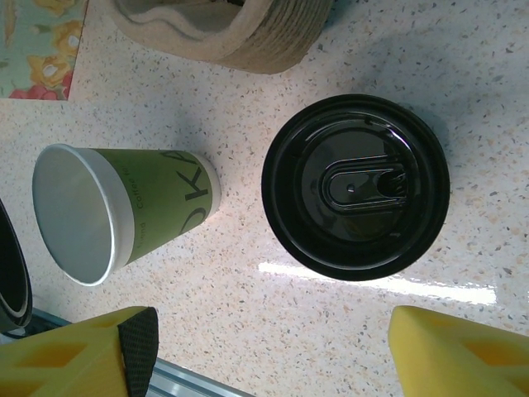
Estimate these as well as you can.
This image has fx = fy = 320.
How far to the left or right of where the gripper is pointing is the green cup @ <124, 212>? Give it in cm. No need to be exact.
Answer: 8 cm to the left
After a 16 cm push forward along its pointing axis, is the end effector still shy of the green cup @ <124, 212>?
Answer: no
